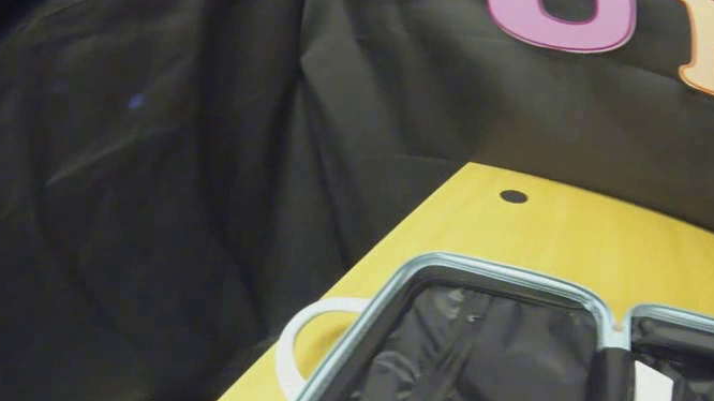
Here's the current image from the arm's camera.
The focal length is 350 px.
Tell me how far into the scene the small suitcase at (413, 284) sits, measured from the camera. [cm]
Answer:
Approximately 34.6 cm.
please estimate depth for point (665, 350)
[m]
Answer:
Approximately 0.223 m.
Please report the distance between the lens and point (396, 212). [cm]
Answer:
Approximately 91.5 cm.
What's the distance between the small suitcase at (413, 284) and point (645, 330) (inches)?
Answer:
Approximately 10.5 in.
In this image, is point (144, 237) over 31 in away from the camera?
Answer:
No.
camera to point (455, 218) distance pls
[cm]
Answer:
Approximately 56.3 cm.
